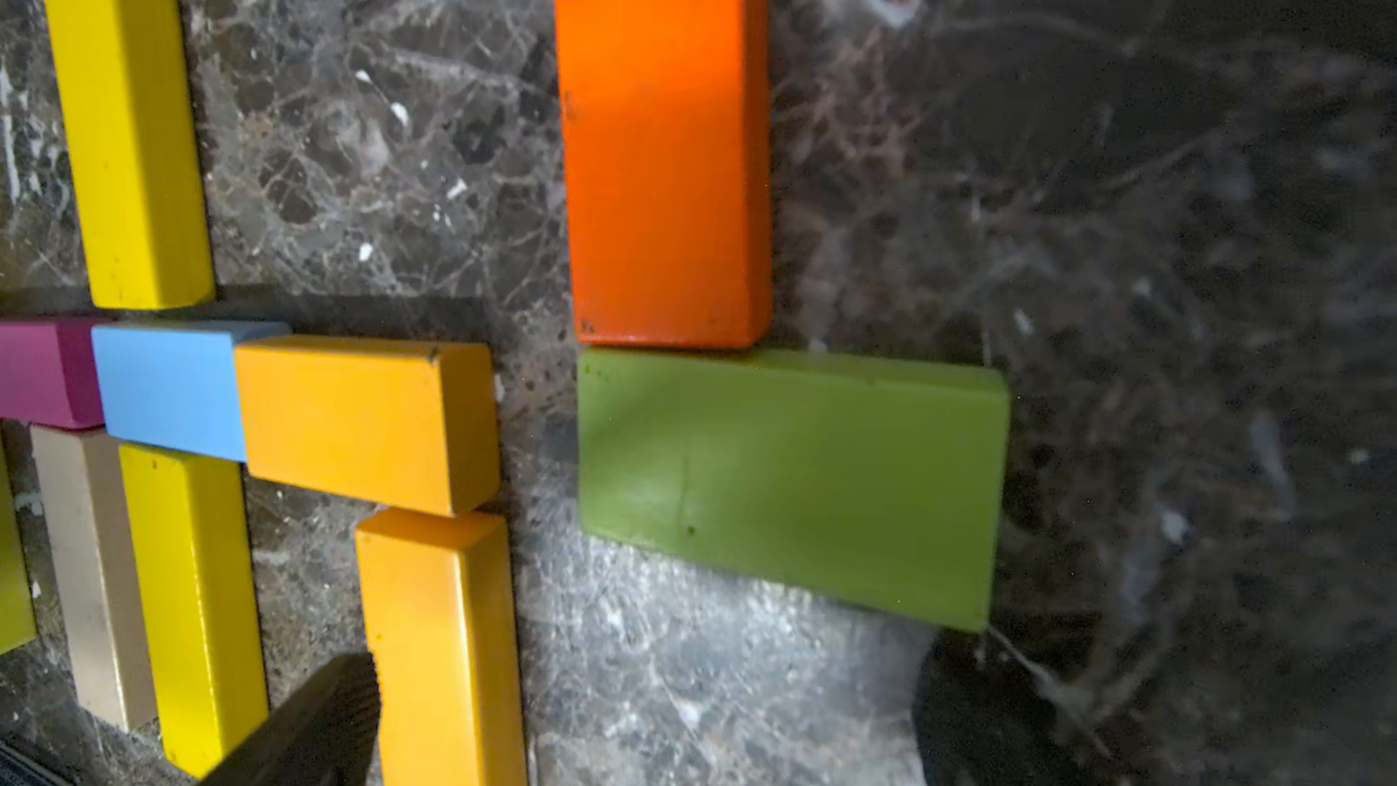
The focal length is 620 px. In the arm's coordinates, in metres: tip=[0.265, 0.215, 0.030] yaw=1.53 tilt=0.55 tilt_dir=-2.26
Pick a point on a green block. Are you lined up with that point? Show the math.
Green block: at (791, 486)
Going straight down, the gripper lands at: (696, 606)
Error right in the picture ≈ 0.020 m
Error up in the picture ≈ 0.030 m
Picture right, in the arm's axes = (cos(yaw), sin(yaw)) = (cos(1.53), sin(1.53)) = (0.041, 0.999)
Picture up, in the arm's axes = (-sin(yaw), cos(yaw)) = (-0.999, 0.041)
Move = error right × picture right + error up × picture up = 0.020 × (0.041, 0.999) + 0.030 × (-0.999, 0.041) = (-0.029, 0.021) m
New position = tip + move = (0.265, 0.215) + (-0.029, 0.021) = (0.236, 0.236) m
Length of the move = √((-0.029)² + 0.021²) = 0.036 m
Lined up (within 0.02 m)? 0.036 ≥ 0.02, so no
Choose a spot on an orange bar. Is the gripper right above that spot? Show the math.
Orange bar: at (660, 44)
Going straight down, the gripper lands at: (696, 606)
Error right in the picture ≈ -0.001 m
Error up in the picture ≈ 0.087 m
Picture right, in the arm's axes = (cos(yaw), sin(yaw)) = (cos(1.53), sin(1.53)) = (0.041, 0.999)
Picture up, in the arm's axes = (-sin(yaw), cos(yaw)) = (-0.999, 0.041)
Move = error right × picture right + error up × picture up = -0.001 × (0.041, 0.999) + 0.087 × (-0.999, 0.041) = (-0.087, 0.003) m
New position = tip + move = (0.265, 0.215) + (-0.087, 0.003) = (0.178, 0.218) m
Length of the move = √((-0.087)² + 0.003²) = 0.087 m
Lined up (within 0.02 m)? 0.087 ≥ 0.02, so no
